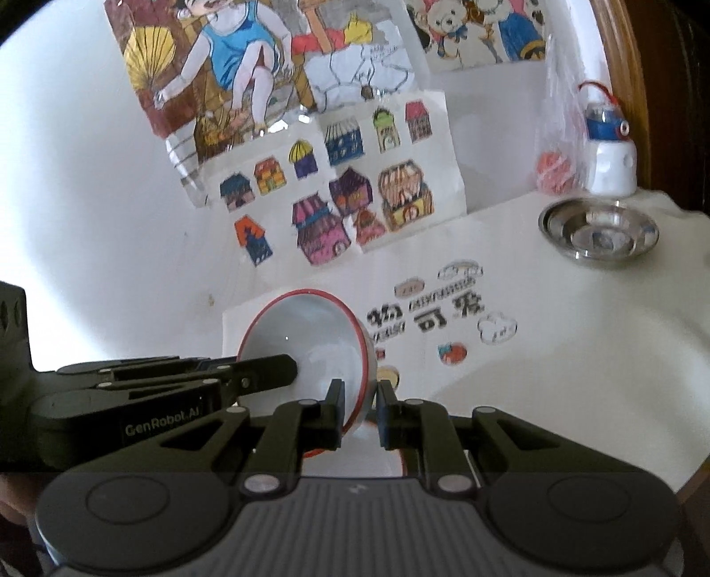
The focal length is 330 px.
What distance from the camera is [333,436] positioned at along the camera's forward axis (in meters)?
0.095

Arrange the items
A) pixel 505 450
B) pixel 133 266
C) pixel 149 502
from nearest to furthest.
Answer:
1. pixel 149 502
2. pixel 505 450
3. pixel 133 266

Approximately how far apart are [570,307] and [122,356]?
2.453 feet

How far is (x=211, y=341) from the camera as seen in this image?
0.559 m

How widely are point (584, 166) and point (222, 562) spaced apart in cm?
59.0

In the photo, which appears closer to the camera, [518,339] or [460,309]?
[518,339]

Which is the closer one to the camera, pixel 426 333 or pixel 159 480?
pixel 159 480

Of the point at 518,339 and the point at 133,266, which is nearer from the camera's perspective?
the point at 518,339

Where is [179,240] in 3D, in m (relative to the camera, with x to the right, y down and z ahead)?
(-0.282, -0.106, 0.448)

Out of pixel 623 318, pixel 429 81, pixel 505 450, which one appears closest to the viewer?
pixel 505 450

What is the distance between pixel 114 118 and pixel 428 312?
0.519 meters

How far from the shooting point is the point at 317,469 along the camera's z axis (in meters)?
0.259

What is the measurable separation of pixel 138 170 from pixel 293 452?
0.494 m

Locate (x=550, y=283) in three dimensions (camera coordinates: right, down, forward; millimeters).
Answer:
(219, -29, 333)

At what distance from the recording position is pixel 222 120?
0.368 metres

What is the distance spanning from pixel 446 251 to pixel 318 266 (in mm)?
204

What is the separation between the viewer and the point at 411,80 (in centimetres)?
38.6

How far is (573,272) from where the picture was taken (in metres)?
0.330

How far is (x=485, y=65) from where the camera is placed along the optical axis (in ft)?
1.253

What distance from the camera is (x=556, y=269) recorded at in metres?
0.346

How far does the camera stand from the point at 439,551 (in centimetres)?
3.8

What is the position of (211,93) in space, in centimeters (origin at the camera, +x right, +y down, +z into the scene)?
(-20.2, -29.1, 34.1)

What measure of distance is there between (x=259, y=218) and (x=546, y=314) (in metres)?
0.404
